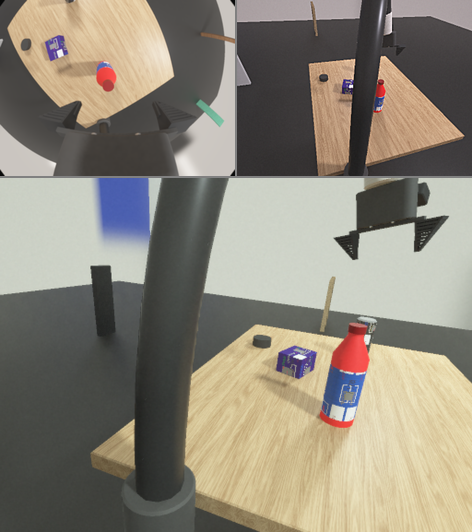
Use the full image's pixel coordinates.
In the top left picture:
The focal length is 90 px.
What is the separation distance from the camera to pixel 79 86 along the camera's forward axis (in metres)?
0.405

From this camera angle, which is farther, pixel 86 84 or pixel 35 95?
pixel 35 95

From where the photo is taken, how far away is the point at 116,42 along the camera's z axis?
348mm

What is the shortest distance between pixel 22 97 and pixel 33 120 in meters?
0.575

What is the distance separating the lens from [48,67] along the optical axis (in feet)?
1.067

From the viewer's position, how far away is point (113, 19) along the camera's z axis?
0.295m

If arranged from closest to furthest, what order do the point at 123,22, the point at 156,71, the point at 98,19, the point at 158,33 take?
1. the point at 98,19
2. the point at 123,22
3. the point at 158,33
4. the point at 156,71

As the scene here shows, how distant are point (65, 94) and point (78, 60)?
0.634 feet

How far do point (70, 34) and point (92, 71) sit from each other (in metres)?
0.199

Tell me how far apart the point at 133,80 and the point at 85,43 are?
0.294 m

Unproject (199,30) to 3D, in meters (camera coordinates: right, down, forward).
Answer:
(1.613, -1.141, 0.940)

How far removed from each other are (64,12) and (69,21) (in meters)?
0.060

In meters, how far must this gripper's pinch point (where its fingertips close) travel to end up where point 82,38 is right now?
0.335

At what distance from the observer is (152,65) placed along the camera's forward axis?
0.431 metres

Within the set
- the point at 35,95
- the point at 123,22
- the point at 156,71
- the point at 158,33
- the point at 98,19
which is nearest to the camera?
the point at 98,19

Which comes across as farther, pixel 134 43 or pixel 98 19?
pixel 134 43

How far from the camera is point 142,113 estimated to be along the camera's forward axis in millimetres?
1523

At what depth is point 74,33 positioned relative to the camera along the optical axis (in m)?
0.292

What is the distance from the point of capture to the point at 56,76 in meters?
0.354

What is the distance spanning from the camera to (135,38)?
13.86 inches

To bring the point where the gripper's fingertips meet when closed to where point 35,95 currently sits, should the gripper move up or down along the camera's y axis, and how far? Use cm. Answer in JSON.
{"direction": "down", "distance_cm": 10.3}

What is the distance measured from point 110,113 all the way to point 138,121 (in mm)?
1270

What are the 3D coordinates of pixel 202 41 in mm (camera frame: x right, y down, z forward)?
(1794, -988, 1062)

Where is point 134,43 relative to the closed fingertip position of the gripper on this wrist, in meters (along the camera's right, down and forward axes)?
(0.078, -0.221, 0.254)

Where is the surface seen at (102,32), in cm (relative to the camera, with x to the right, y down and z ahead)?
(-6.3, -23.1, 31.5)

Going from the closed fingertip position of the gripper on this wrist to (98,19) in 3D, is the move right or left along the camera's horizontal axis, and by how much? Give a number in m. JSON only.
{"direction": "left", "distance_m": 0.077}

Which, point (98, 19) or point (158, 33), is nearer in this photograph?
point (98, 19)
